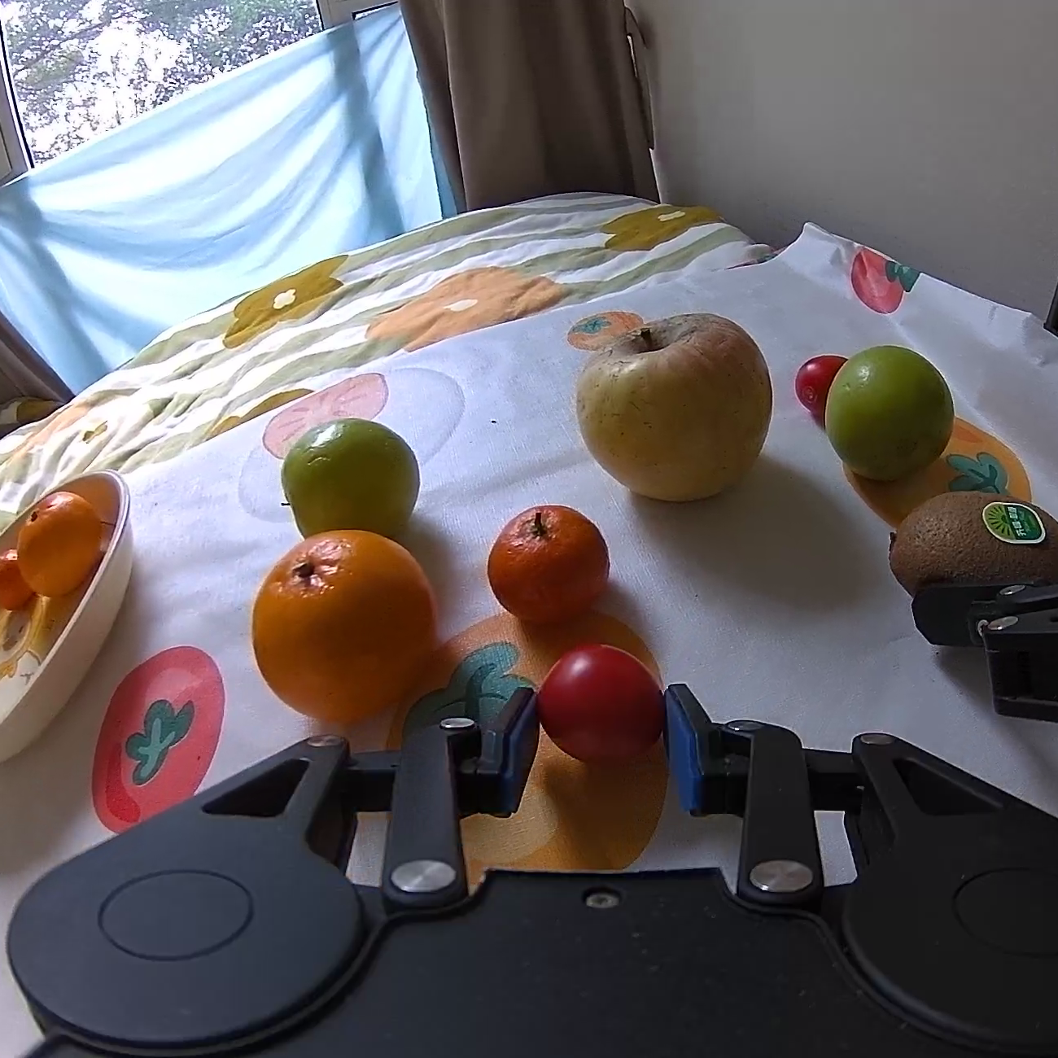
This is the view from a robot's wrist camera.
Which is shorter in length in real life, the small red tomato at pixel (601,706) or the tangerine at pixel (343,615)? small red tomato
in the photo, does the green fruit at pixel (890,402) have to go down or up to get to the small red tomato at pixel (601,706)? down
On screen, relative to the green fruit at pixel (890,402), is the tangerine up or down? down
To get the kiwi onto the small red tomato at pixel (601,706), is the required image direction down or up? down
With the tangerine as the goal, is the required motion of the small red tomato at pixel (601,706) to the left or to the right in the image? left
